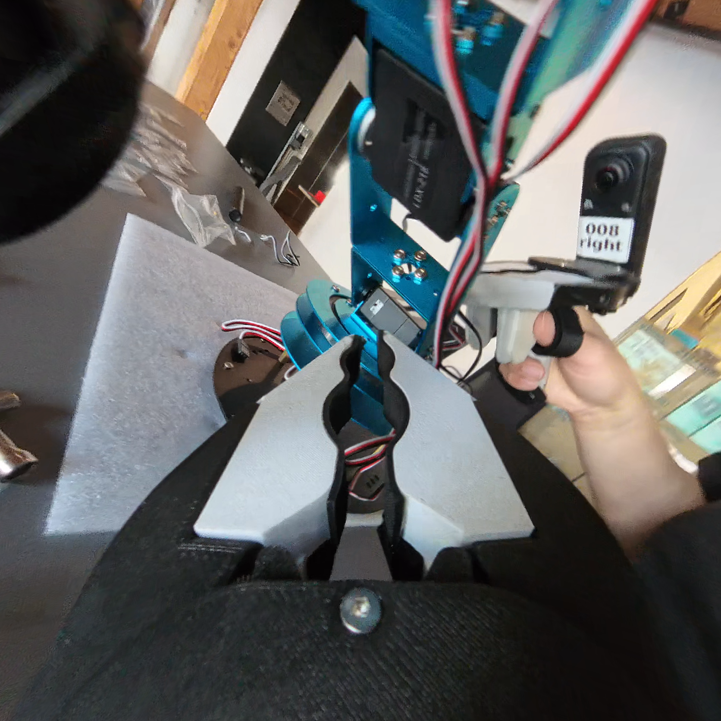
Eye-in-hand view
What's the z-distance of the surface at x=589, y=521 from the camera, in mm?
64 mm

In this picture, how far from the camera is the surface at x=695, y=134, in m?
1.896 m

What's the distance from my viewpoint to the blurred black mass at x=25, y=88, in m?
0.034 m

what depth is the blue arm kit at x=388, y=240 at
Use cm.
16.8 cm

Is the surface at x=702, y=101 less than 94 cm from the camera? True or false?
false

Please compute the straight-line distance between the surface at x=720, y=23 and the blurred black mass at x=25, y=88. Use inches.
129.7 in

